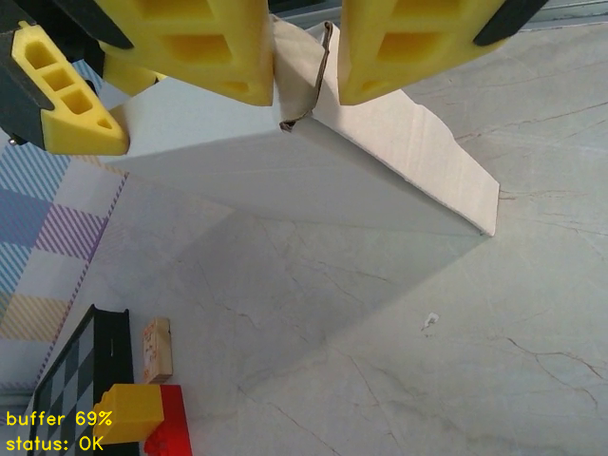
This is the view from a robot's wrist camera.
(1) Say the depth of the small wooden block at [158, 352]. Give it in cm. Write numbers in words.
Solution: thirty-five centimetres
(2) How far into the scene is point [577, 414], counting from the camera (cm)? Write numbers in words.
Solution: fourteen centimetres
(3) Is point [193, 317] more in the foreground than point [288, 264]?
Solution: no
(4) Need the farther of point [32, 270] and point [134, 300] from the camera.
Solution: point [32, 270]
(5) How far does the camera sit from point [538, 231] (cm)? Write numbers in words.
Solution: seventeen centimetres
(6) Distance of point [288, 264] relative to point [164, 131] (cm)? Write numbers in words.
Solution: fifteen centimetres
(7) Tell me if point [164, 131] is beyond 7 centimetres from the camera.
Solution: yes
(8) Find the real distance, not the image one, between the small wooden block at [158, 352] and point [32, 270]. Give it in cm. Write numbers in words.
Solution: forty-seven centimetres
